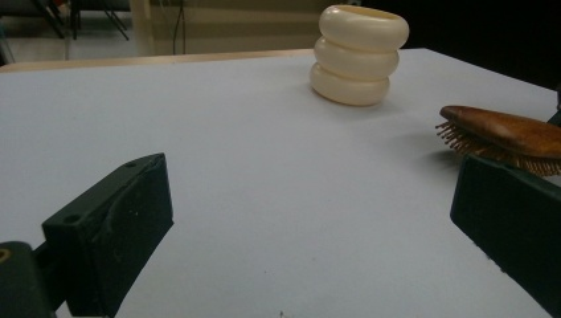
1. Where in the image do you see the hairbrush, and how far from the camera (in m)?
(507, 135), 0.227m
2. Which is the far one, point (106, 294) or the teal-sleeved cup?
Teal-sleeved cup not found
